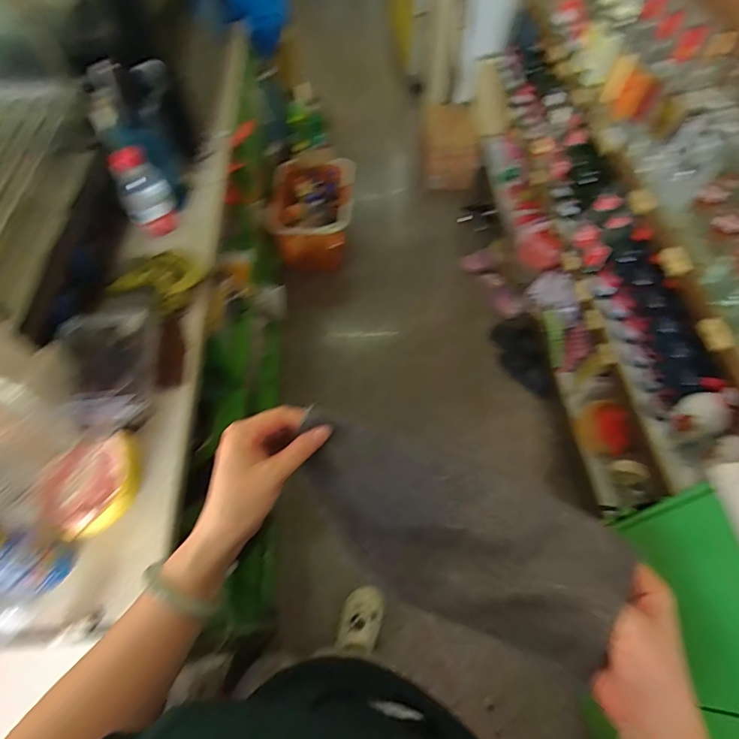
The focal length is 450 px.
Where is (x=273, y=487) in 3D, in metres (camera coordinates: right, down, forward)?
(-0.076, 0.093, 0.354)

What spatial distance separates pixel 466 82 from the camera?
2.059 m

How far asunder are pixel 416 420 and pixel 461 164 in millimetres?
1301

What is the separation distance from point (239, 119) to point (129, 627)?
1.195 meters

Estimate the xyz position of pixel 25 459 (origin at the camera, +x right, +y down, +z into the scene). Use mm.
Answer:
(-456, 120, 596)

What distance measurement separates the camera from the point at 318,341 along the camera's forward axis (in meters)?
1.903

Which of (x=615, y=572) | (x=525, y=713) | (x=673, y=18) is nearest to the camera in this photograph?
(x=615, y=572)

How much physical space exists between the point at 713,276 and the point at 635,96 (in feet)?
1.731

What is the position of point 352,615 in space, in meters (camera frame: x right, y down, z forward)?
(-0.047, 0.684, 1.248)

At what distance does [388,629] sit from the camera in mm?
1324

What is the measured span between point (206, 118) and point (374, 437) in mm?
1047

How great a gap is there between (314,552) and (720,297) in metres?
1.235

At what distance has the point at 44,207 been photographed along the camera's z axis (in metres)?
0.718

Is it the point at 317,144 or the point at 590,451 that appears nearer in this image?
the point at 590,451

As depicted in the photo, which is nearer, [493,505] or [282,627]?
[493,505]

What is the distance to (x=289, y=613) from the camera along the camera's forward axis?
52.46 inches

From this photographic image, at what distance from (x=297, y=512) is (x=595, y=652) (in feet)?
4.211

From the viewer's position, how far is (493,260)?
6.383ft

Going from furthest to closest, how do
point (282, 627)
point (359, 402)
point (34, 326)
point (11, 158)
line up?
point (359, 402)
point (282, 627)
point (11, 158)
point (34, 326)

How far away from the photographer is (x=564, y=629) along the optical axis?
315mm

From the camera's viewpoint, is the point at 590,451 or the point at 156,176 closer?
the point at 156,176

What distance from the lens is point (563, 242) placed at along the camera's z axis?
1397 millimetres

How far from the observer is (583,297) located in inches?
53.09
